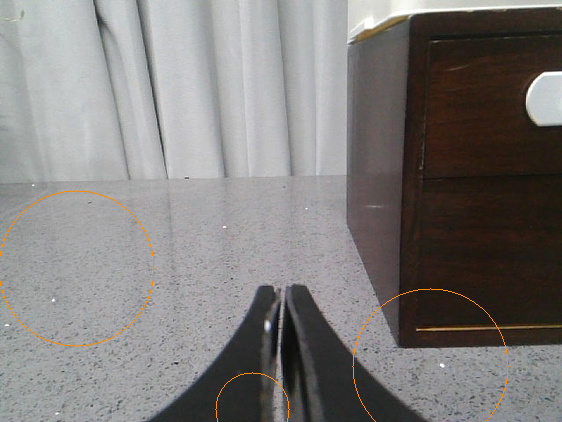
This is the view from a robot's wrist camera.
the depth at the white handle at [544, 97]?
about 246 mm

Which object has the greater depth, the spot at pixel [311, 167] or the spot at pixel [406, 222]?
the spot at pixel [311, 167]

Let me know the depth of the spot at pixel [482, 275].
about 280 mm

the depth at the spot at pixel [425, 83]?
about 249 mm

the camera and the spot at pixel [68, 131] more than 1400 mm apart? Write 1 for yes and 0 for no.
0

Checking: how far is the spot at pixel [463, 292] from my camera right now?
about 283 mm

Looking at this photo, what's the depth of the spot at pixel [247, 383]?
about 70 mm

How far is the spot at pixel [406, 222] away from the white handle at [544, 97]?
about 103 mm

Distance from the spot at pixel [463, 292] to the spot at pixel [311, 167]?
about 518 mm

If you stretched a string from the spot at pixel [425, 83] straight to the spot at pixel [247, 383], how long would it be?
about 220 mm

